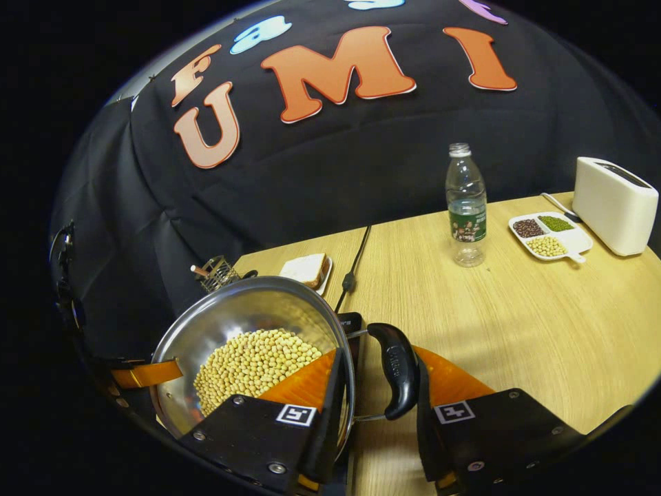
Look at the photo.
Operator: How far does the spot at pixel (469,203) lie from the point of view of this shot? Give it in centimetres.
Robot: around 25.7 cm
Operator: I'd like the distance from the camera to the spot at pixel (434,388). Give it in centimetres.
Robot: around 7.3 cm
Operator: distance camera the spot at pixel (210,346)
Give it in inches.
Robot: around 8.8 in
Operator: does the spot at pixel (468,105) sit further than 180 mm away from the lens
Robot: yes
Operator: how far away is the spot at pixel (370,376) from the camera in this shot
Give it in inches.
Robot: around 8.5 in
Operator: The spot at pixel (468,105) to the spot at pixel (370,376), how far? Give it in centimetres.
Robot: around 65.9 cm
